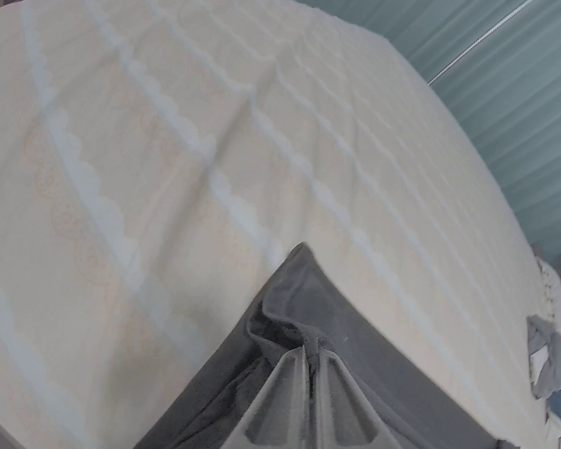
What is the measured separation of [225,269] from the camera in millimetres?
139

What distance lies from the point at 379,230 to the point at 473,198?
17.40 inches

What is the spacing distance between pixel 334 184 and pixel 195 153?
0.411ft

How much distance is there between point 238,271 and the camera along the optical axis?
0.142 m

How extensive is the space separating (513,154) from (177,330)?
1.640m

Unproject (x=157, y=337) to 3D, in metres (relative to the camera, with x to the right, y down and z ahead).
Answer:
(-0.064, 0.056, 0.106)

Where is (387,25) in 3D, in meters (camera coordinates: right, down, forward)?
(0.579, -1.172, 1.027)

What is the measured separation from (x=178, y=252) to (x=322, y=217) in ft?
0.376

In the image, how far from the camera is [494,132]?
36.82 inches

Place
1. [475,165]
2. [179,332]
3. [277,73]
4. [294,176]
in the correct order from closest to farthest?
1. [179,332]
2. [294,176]
3. [277,73]
4. [475,165]

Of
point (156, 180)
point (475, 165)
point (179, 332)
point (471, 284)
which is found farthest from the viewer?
point (475, 165)

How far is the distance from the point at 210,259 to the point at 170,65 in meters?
0.184

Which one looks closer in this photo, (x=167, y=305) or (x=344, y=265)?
(x=167, y=305)

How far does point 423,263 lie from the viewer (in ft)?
0.779

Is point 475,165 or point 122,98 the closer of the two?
point 122,98

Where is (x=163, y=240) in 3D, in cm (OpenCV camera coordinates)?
(-6.6, 0.8, 12.7)

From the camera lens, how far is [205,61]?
21.1 centimetres

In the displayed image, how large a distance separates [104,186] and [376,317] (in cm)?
21.5

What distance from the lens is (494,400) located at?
0.688ft

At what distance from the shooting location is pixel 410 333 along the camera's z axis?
0.186m

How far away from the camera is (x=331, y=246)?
0.601ft

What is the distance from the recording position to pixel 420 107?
1.744 feet

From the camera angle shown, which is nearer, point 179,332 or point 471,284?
point 179,332
